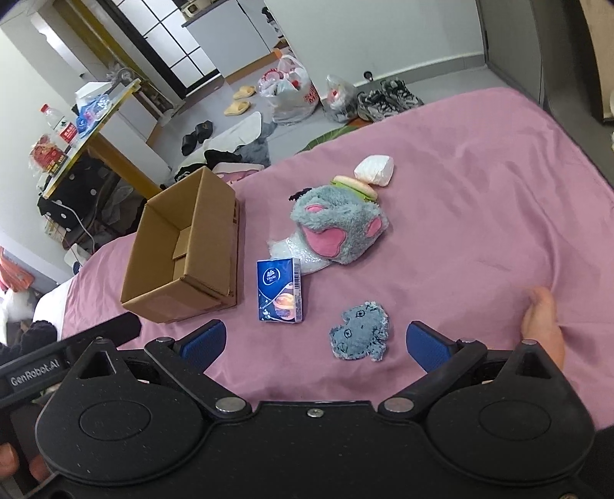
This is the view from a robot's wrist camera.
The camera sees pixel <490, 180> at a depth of 28 cm.
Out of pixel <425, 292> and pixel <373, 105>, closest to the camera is pixel <425, 292>.
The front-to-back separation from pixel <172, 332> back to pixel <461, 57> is 62 cm.
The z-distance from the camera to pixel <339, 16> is 90 cm.
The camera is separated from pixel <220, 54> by 190 cm.
